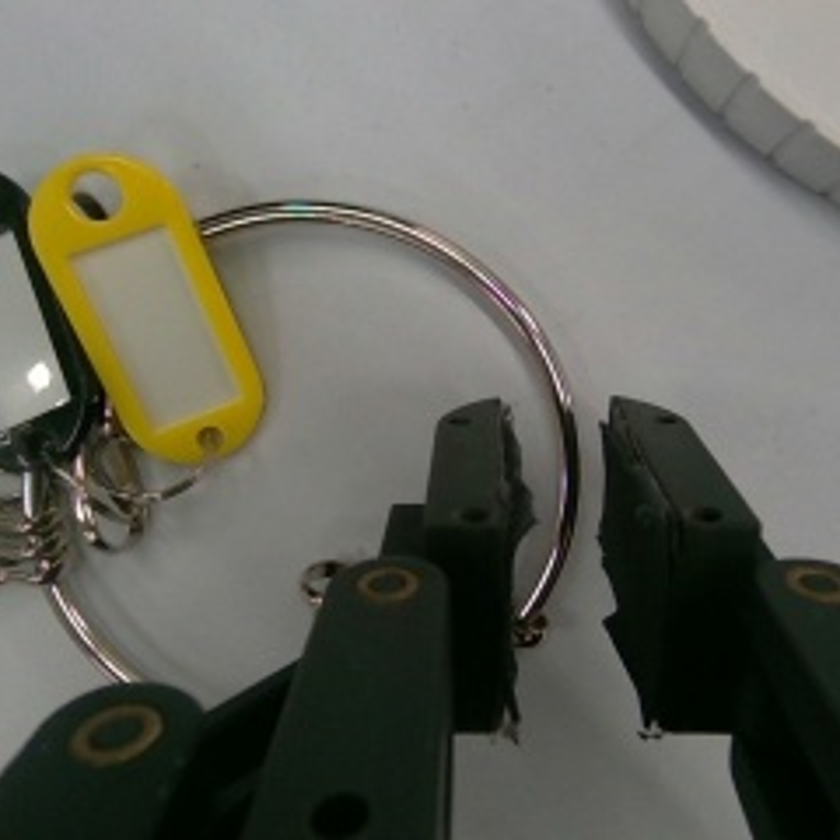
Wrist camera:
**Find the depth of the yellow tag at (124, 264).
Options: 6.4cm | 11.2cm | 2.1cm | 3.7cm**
11.2cm

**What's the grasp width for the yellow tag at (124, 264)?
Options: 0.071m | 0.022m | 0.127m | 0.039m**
0.022m

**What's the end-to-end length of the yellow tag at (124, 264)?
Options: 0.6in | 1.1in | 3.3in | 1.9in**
1.9in

